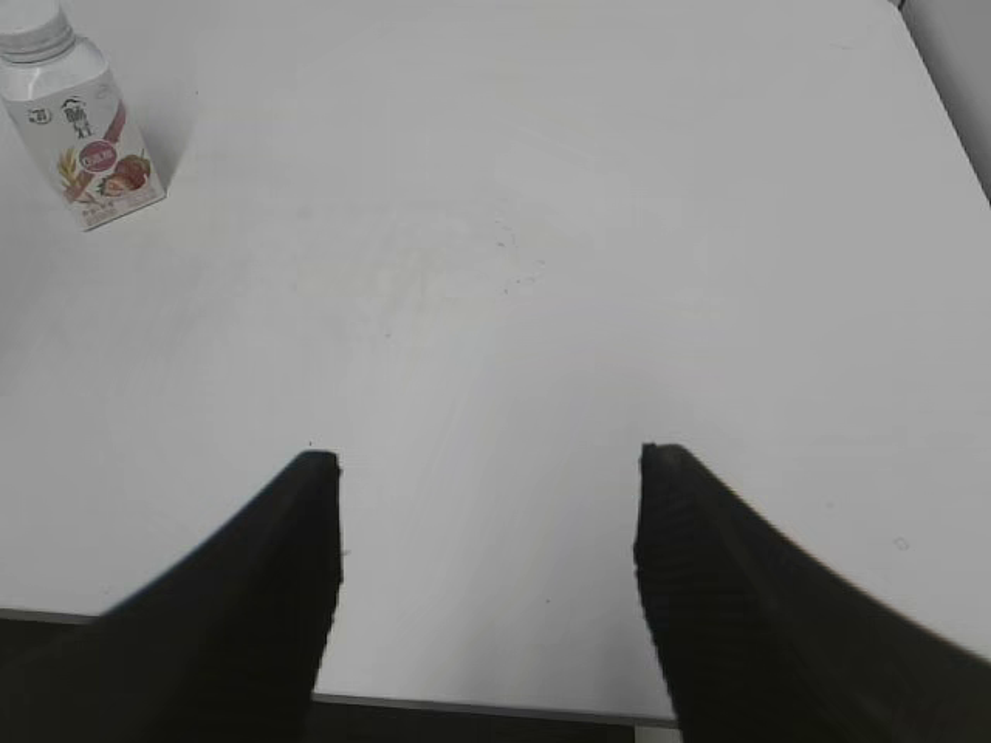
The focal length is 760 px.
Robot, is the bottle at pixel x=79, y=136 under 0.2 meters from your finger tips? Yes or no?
no
